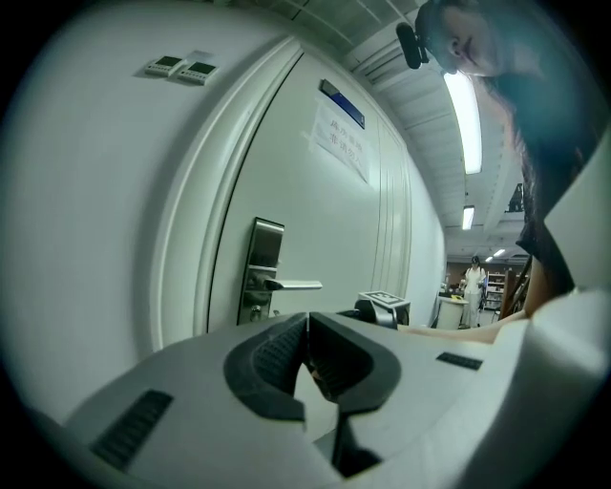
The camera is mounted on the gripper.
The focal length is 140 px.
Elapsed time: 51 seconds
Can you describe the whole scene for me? This is a fisheye view of an indoor space, with a closed pale door that has a metal lock plate, a lever handle and a paper notice. A black gripper is in the foreground, and a person wearing something on their head leans in at the upper right. Behind them, the room stretches back under long ceiling lights, with another person in light clothing in the distance.
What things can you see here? I can see a pale door with a handle and a paper notice, two small panels on the wall, ceiling lights, a black gripper and a couple of people.
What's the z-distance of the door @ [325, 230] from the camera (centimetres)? Around 39.8 cm.
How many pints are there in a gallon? There are 8 pints in a gallon.
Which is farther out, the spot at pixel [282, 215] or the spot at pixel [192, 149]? The spot at pixel [282, 215].
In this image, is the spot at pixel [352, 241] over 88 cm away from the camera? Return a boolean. False
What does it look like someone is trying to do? It looks like the gripper is being brought toward the door handle, probably to open the door.
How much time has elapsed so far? 51 seconds have elapsed.
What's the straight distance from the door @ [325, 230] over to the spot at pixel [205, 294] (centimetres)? Around 32.2 cm.
